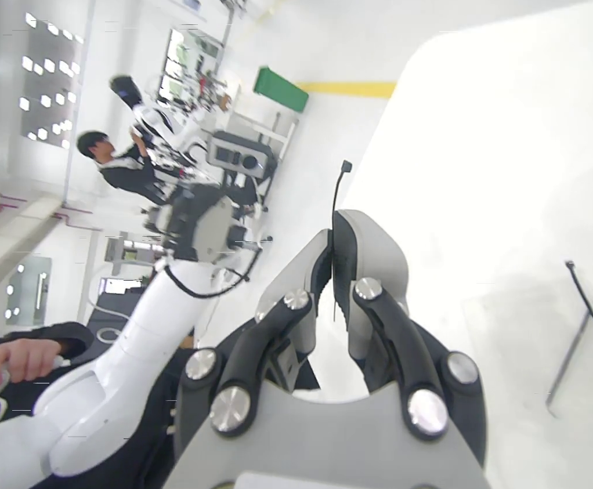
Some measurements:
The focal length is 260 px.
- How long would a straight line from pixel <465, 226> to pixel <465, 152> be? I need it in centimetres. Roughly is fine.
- Roughly 10 centimeters.
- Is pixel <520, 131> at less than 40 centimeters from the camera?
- Yep.
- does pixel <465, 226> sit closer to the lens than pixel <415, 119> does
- Yep.
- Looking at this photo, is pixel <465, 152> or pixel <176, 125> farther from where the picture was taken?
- Pixel <176, 125>.
